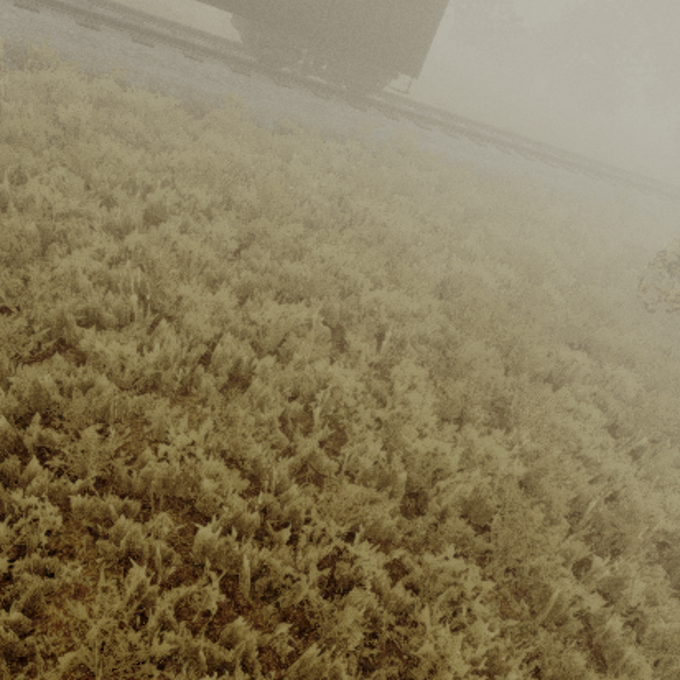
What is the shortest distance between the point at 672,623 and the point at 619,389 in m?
3.67

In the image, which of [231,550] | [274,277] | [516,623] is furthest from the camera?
[274,277]

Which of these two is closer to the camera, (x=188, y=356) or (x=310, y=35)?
(x=188, y=356)

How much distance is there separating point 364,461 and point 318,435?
19.1 inches

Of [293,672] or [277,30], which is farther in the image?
[277,30]

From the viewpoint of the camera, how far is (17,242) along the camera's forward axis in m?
5.24

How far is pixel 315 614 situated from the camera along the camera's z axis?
3437 mm

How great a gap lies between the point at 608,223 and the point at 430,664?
14.7 metres

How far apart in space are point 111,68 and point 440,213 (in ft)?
22.2

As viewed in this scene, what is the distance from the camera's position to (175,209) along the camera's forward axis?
7.41 m

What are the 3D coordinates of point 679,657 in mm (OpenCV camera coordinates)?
(2588, 2434, 3838)

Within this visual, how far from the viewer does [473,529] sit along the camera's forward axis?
15.9 ft

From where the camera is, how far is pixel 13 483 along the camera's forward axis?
3.54 meters

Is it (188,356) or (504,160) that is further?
(504,160)

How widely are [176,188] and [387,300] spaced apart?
369 centimetres

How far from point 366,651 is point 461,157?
45.0ft

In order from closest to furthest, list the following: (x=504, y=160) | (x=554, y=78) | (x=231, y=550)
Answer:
(x=231, y=550)
(x=504, y=160)
(x=554, y=78)

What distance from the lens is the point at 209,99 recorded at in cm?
1103

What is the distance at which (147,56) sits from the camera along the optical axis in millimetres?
11166

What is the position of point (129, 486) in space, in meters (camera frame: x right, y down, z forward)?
(-1.58, 1.11, 3.84)

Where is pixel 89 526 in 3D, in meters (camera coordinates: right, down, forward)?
(-1.77, 1.33, 3.60)

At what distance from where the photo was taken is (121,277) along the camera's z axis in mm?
5603

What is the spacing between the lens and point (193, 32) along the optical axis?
13.4m
